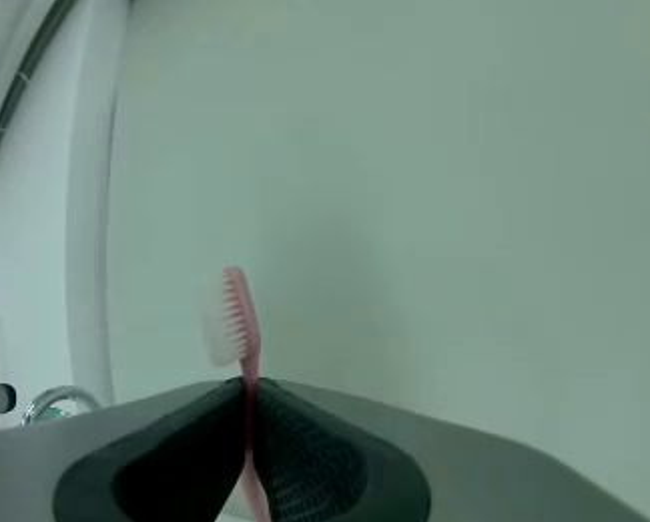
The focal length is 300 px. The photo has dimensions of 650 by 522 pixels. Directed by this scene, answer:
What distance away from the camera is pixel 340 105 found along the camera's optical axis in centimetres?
47.6

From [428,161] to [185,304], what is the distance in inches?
20.46

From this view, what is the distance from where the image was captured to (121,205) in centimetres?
69.7

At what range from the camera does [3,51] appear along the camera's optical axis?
0.946 m

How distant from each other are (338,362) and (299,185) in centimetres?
28.8

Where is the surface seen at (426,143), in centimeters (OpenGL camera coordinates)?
(15.0, 16.5, -42.2)

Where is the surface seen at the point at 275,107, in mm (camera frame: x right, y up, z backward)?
(-84, 290, -527)

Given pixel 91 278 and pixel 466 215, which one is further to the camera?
pixel 91 278

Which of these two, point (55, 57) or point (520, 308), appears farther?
point (55, 57)

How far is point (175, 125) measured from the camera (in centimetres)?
64.3

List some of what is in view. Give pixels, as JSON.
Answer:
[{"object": "pink toothbrush", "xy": [237, 330]}]

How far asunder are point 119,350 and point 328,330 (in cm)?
56.4

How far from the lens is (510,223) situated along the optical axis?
0.377 metres

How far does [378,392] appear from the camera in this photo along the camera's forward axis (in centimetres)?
42.9

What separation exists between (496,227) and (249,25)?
25.74 inches

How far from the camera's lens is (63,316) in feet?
1.802

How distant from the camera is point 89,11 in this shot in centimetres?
70.0

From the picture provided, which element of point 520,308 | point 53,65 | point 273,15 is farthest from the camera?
point 53,65
